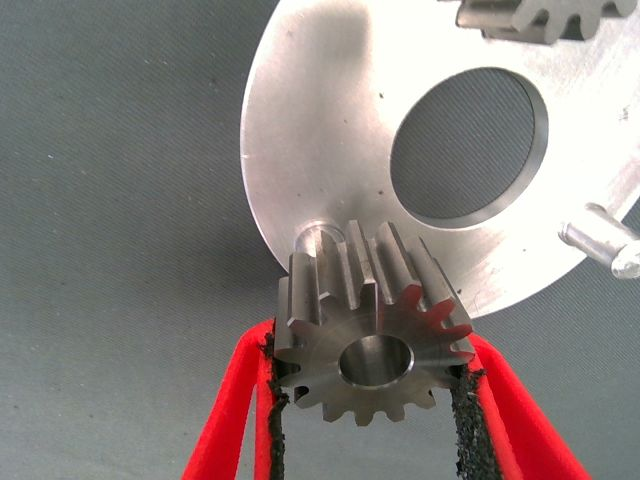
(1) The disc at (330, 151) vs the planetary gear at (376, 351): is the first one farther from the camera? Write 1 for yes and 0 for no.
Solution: 1
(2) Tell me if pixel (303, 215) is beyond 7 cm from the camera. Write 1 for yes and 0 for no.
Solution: 1
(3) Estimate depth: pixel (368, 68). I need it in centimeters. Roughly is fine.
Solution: 10 cm or so.
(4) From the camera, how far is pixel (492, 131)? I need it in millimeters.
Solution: Estimated at 122 mm.
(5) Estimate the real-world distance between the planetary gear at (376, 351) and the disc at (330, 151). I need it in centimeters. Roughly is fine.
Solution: ~6 cm
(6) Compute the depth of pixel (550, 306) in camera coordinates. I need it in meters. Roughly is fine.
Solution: It's 0.17 m away.
